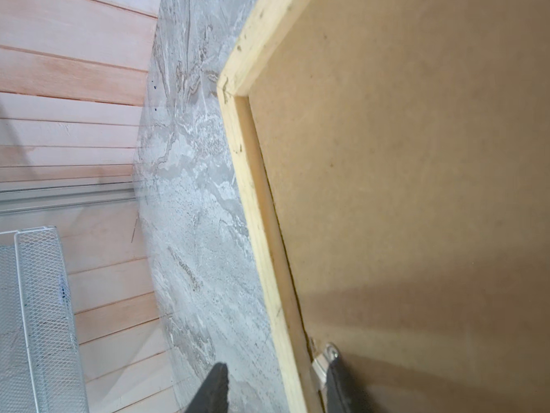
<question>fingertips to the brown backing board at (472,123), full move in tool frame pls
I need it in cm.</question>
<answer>Right 3.8 centimeters; up 7.9 centimeters; back 0.8 centimeters.</answer>
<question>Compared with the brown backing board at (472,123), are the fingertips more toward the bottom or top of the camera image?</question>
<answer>Bottom.</answer>
